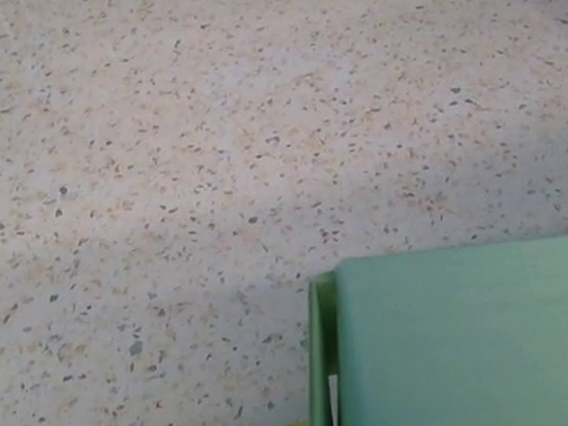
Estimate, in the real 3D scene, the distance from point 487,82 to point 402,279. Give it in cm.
around 23.8 centimeters
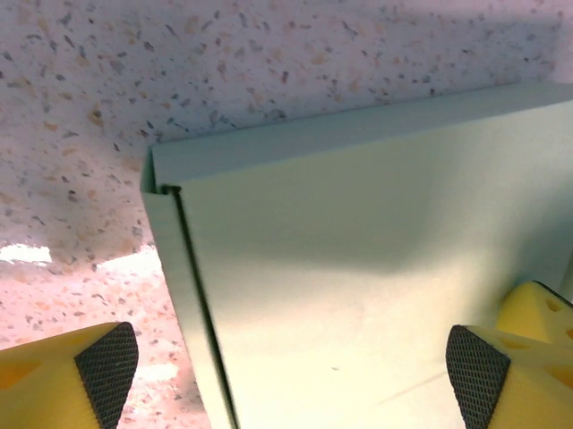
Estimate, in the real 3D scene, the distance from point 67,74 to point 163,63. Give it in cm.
around 2.5 centimeters
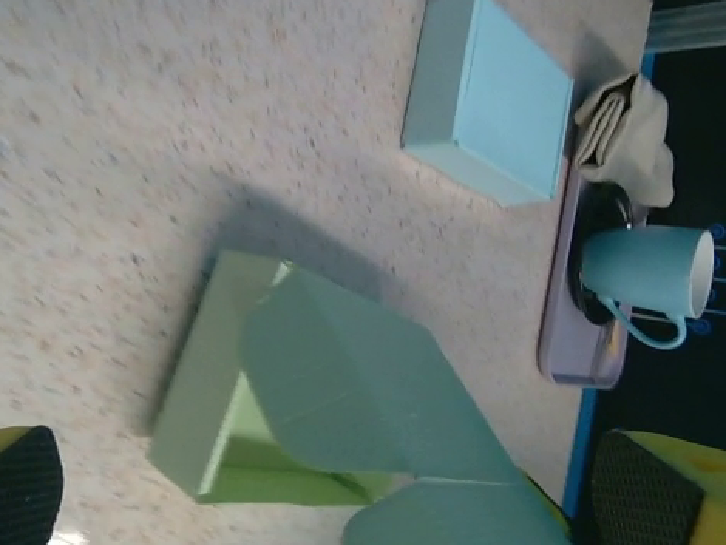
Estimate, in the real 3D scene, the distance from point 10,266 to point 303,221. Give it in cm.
around 15.7 centimeters
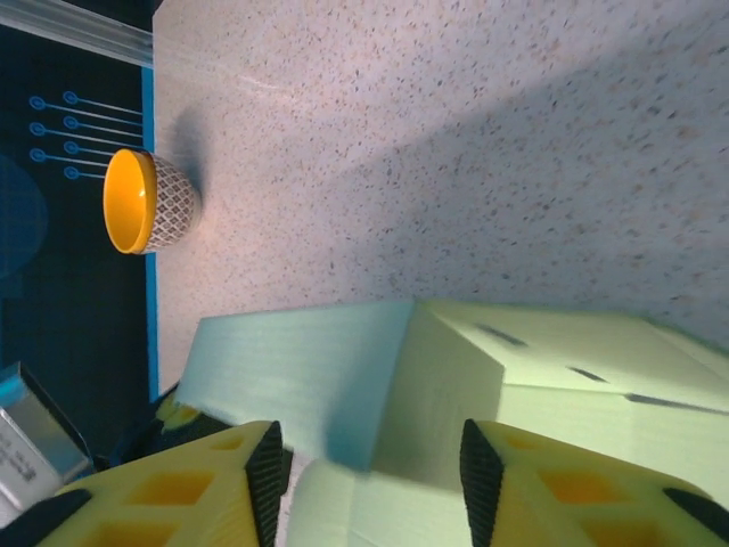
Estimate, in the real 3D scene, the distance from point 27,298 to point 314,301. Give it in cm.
around 47.2 centimeters
